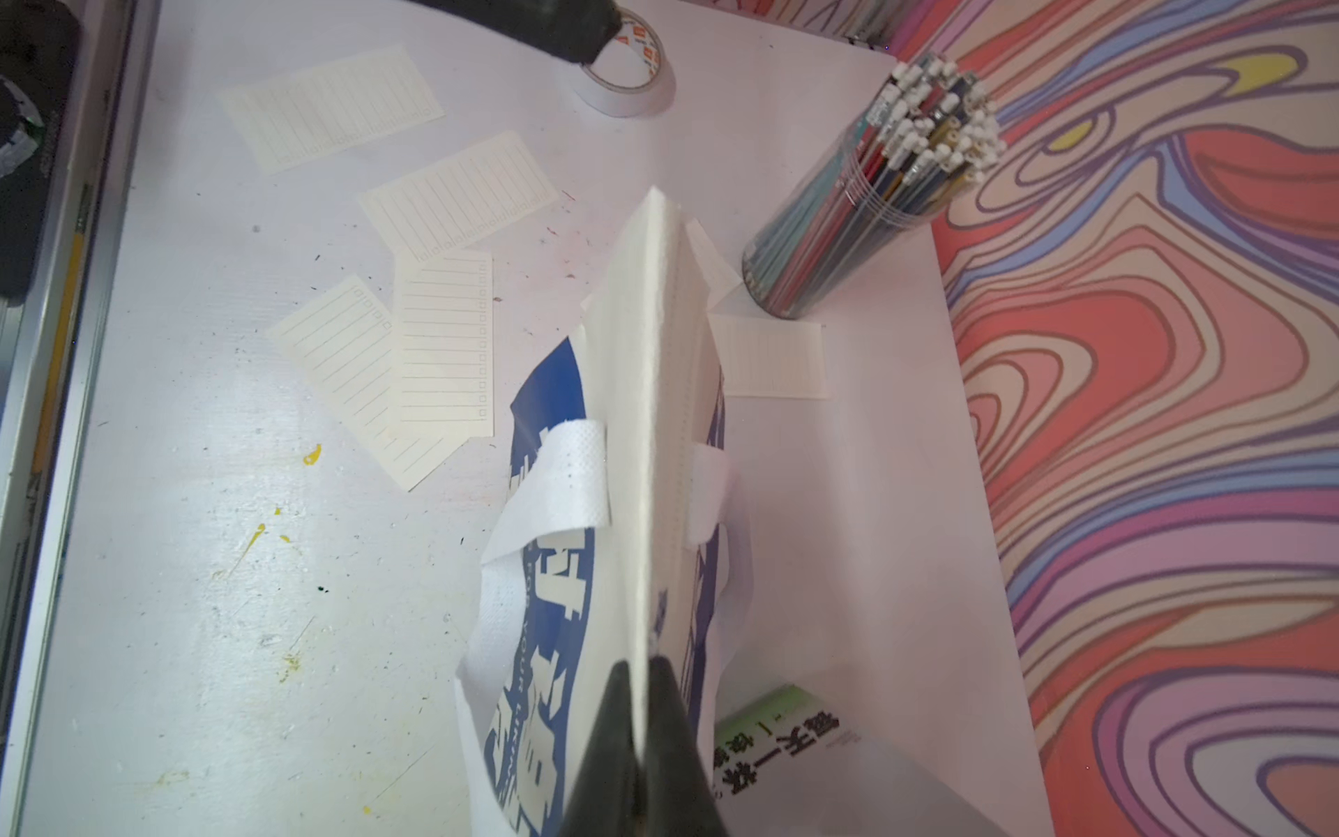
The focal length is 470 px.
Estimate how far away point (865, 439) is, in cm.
44.4
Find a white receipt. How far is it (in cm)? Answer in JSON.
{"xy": [485, 187], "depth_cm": 38.7}
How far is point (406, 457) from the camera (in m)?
0.33
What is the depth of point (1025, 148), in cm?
45.0
